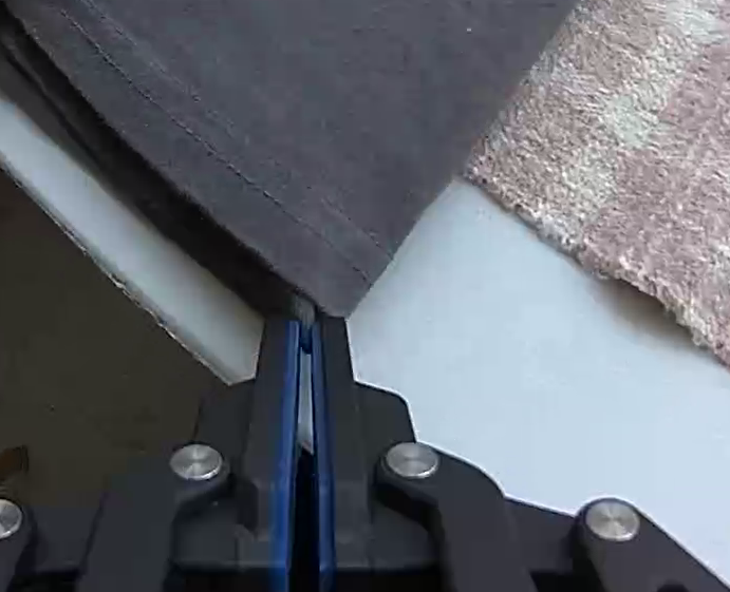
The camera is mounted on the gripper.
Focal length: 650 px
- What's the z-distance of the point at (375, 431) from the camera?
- It's about 92 mm away.
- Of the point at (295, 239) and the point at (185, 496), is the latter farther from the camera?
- no
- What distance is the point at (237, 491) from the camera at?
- About 79 mm.
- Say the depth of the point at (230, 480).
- Depth: 79 mm.
